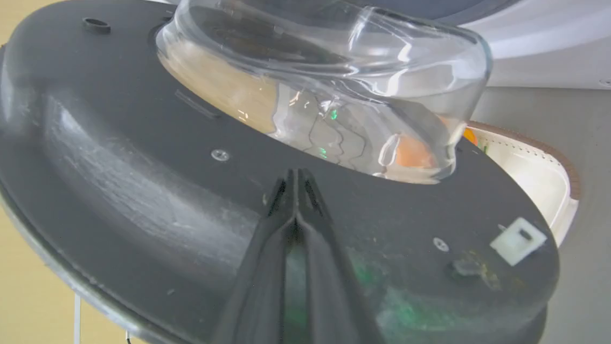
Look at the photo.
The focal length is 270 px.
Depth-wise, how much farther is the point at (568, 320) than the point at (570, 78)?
The distance from the camera to the point at (568, 320) exceeds that to the point at (570, 78) by 0.089 m.
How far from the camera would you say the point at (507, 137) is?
The camera is separated from the point at (507, 137) by 0.434 m.
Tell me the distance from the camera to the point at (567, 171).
The range from the camera to the point at (567, 171) is 0.388 m.
